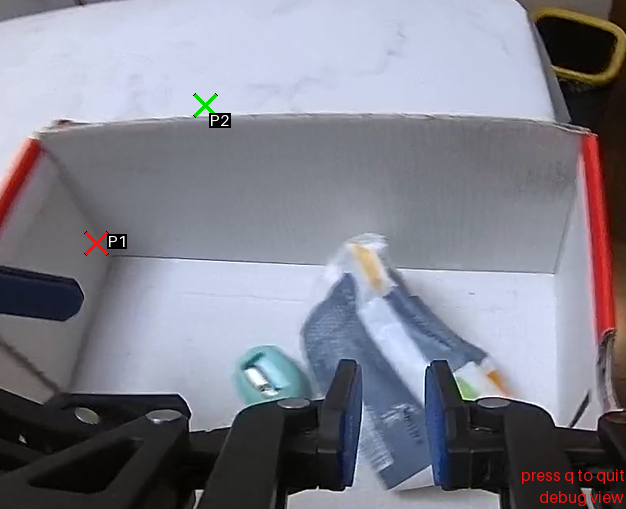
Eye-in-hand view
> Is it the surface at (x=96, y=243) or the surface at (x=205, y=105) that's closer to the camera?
the surface at (x=96, y=243)
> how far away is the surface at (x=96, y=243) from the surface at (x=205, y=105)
~0.150 metres
